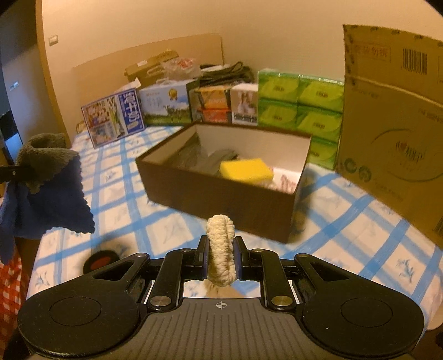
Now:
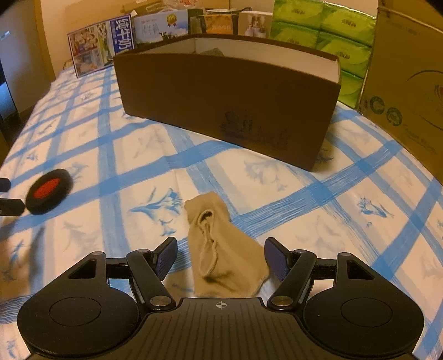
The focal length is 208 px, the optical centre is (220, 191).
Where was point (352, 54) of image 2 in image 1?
[326, 123]
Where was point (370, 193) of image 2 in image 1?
[331, 253]
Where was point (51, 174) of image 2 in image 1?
[101, 253]
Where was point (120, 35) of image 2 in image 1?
[128, 108]
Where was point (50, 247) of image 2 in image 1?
hidden
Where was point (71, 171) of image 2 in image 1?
[117, 251]
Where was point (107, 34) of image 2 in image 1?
[117, 108]
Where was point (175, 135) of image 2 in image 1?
[191, 223]
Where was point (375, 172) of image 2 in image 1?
[339, 233]
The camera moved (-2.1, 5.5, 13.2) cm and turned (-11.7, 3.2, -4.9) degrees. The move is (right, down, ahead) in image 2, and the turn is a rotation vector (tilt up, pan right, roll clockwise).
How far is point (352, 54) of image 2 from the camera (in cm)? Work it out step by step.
Same point in image 1: (326, 123)
Lens distortion: too large to triangulate
Depth by eye ≈ 31.8 cm
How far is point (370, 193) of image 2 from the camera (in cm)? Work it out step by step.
Same point in image 1: (331, 253)
Lens distortion: too large to triangulate
Depth by eye ≈ 21.7 cm
